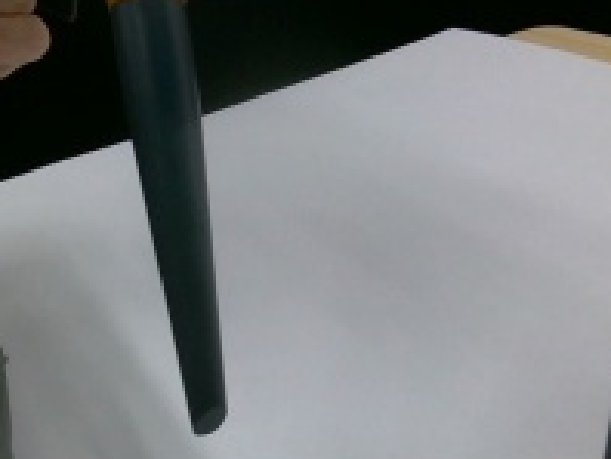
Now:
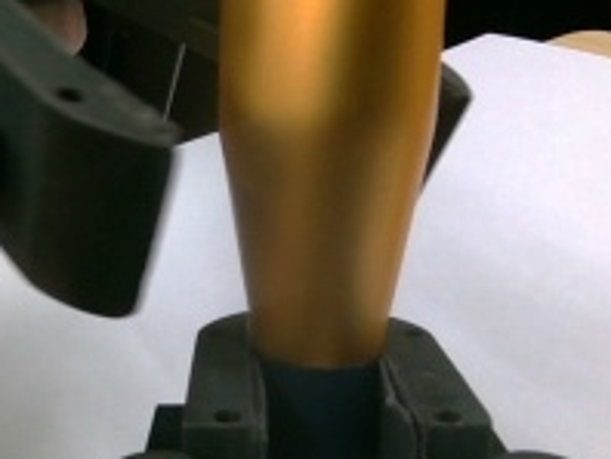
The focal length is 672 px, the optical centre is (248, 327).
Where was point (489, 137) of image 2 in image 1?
[444, 118]
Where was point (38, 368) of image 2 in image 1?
[38, 314]
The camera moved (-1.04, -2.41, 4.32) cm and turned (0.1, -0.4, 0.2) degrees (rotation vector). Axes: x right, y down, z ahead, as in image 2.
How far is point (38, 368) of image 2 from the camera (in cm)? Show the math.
Same point in image 1: (38, 314)
Lens distortion: small
Without the rotation = (38, 314) rotated by (-0.1, 0.4, -0.2) degrees = (43, 316)
Shift in y = 316 − 368 = -52 px
Pixels from centre = 316 − 327 = -11 px
Depth = (focal length × move down − pixels from centre × move ahead) / shift = (672 × (-2.41) − (-11) × 4.32) / (-52) = (-1619.52 − (-47.52)) / (-52) = -1572 / (-52) = 30.2 cm
